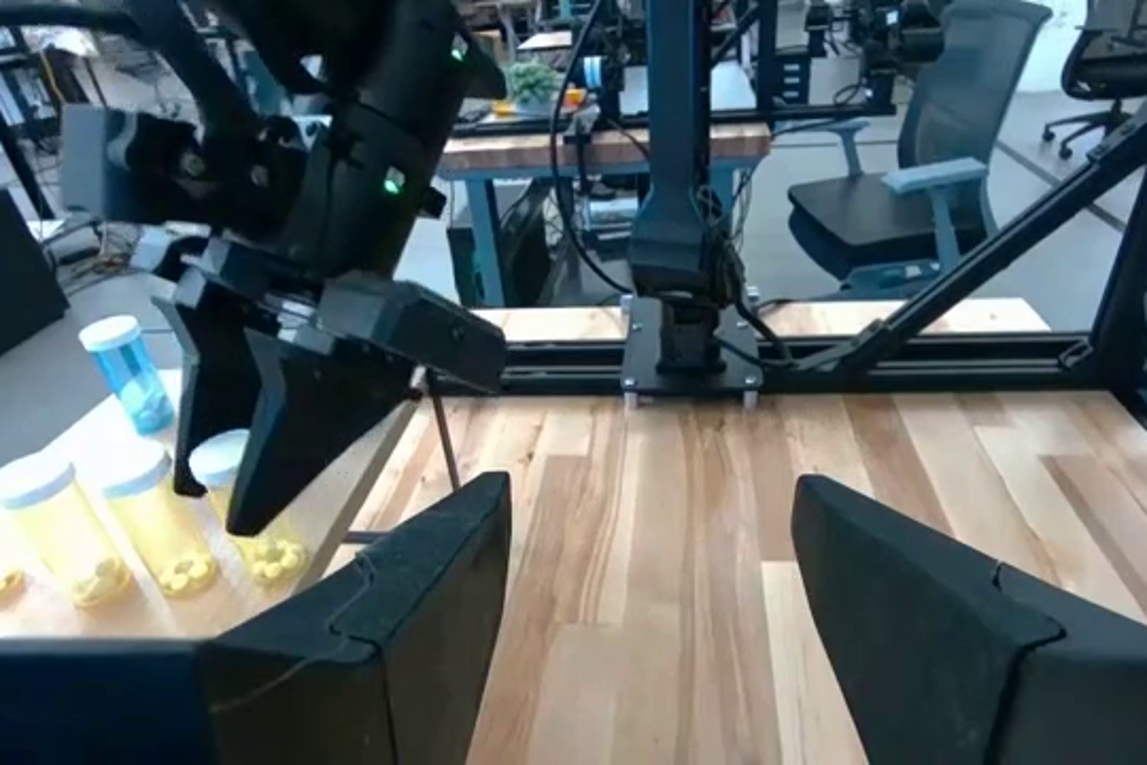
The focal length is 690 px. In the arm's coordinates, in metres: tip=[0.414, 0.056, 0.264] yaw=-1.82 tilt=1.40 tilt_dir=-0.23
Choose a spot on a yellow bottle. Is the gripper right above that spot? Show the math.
Yellow bottle: pixel (30, 487)
Going straight down, the gripper lands: below the picture
Error right in the picture ~ -0.228 m
Error up in the picture ~ 0.112 m
Picture right, in the arm's axes = (cos(yaw), sin(yaw)) = (cos(-1.82), sin(-1.82)) = (-0.247, -0.969)
Picture up, in the arm's axes = (-sin(yaw), cos(yaw)) = (0.969, -0.247)
Move = error right * picture right + error up * picture up = -0.228 * (-0.247, -0.969) + 0.112 * (0.969, -0.247) = (0.165, 0.193) m
Target = tip + move = (0.414, 0.056) + (0.165, 0.193) = (0.579, 0.249) m
Length of the move = sqrt(0.165**2 + 0.193**2) = 0.254 m
Lined up (within 0.02 m)? 0.254 >= 0.02, so no
